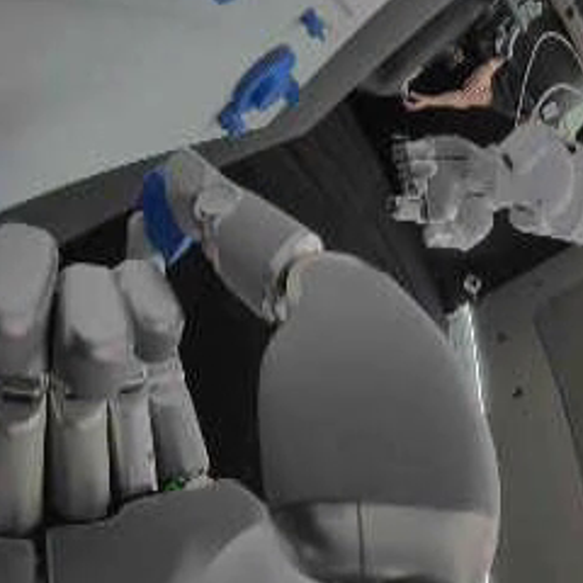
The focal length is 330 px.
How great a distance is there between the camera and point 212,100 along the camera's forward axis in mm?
226

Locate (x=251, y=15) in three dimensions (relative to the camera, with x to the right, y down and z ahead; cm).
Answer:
(-1.6, -12.3, 15.8)

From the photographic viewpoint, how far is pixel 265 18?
17.3 centimetres

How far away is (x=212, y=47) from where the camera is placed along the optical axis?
0.526ft

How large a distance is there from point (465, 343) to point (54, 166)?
11.629ft

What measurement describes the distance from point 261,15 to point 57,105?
0.123 m

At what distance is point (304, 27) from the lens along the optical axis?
22.5 cm

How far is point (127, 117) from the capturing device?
0.154 m

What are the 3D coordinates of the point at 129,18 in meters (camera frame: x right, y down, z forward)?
(-0.055, -0.083, 0.095)

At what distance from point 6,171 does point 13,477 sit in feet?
0.358

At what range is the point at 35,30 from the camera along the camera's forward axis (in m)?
0.066

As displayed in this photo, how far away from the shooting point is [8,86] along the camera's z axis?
2.85 inches

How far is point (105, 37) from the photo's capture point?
9.4cm

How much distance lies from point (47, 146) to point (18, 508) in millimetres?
125

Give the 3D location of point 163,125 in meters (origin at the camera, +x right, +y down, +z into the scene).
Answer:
(-0.081, -0.090, 0.196)

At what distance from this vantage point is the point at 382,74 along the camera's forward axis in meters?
1.429

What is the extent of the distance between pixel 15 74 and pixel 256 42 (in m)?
0.158
